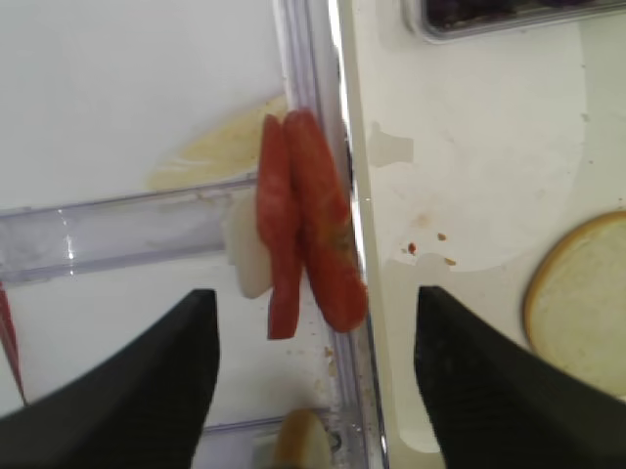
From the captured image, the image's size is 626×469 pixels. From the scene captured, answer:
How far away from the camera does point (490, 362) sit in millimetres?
81

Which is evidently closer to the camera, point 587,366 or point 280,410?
point 587,366

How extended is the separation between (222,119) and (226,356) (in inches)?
4.86

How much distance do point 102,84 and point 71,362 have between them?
145mm

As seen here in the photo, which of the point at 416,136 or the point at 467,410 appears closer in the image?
the point at 467,410

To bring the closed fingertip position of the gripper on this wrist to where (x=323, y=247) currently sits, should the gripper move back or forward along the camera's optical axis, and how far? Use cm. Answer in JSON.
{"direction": "forward", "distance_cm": 6.1}

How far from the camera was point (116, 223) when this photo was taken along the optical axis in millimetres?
233

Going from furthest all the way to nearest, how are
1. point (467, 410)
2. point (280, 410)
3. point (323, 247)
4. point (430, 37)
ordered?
point (280, 410) → point (430, 37) → point (323, 247) → point (467, 410)

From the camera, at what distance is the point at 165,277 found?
0.792 ft

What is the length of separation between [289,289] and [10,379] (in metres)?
0.18

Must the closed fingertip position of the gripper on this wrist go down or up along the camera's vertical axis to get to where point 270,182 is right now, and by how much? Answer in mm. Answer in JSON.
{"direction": "up", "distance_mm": 39}

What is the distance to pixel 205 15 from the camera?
20.7cm

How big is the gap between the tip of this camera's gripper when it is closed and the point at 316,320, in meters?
0.13

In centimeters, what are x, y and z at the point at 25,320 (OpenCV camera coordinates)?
(-14.8, 5.6, 24.8)

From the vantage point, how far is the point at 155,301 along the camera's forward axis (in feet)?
0.80

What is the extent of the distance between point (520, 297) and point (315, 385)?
0.381 feet

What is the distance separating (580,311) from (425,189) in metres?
0.09

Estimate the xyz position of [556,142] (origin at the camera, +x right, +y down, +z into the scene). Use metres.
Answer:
(0.110, -0.032, 0.221)

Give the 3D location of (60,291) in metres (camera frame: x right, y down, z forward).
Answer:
(-0.128, 0.040, 0.243)

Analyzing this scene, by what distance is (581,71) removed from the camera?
0.21 meters

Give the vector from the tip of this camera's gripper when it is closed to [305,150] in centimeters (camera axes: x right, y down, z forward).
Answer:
(-0.4, -5.0, 5.4)

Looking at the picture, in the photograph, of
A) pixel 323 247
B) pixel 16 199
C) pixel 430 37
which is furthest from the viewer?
pixel 16 199

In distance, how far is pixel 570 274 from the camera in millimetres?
226

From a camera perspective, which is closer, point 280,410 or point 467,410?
point 467,410

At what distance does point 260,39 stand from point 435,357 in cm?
15.9

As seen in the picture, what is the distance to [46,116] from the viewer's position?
8.64 inches

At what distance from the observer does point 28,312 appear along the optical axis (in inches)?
9.71
